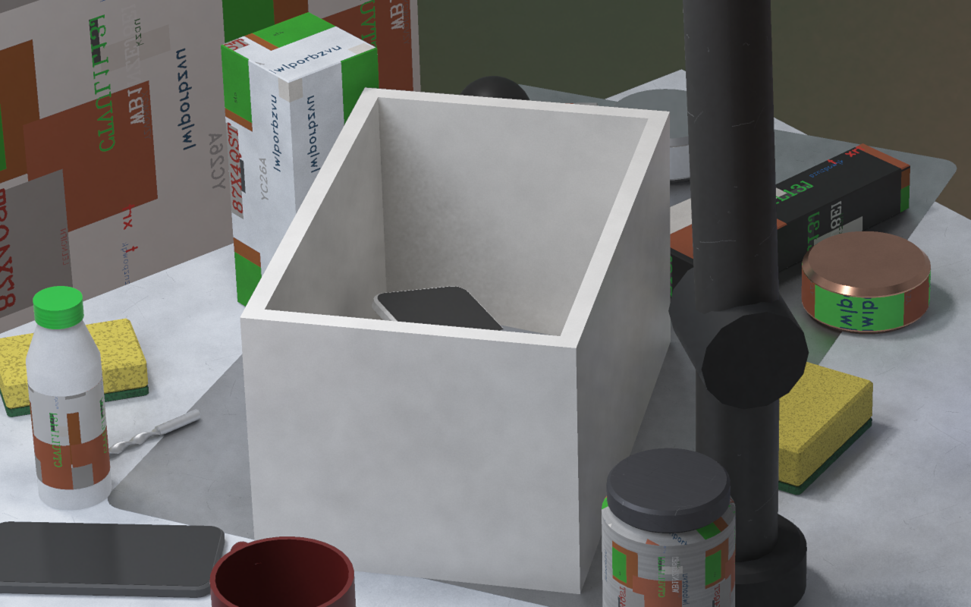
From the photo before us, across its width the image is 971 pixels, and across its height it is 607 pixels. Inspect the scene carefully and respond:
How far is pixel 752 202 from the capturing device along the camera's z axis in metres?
2.234

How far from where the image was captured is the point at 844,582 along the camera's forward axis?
2.393m

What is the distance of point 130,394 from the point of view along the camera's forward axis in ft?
8.515

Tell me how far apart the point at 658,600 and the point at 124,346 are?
0.505 m

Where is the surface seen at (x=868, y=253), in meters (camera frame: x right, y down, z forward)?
(0.254, -0.033, 2.665)

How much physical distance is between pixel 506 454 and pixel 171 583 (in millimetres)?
219

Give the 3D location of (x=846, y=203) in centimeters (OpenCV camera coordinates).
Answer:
(24.6, -6.8, 274.0)

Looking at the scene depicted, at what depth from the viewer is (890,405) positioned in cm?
256.6

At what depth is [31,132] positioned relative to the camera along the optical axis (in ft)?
10.069

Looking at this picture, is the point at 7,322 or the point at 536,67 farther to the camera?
the point at 536,67

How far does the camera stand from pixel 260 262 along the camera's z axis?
2.659 metres

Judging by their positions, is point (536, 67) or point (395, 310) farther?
point (536, 67)

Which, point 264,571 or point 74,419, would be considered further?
point 74,419

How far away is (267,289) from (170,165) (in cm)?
81.2

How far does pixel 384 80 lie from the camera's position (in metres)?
3.278

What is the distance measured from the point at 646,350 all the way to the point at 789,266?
210 mm

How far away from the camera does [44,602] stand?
2396 mm
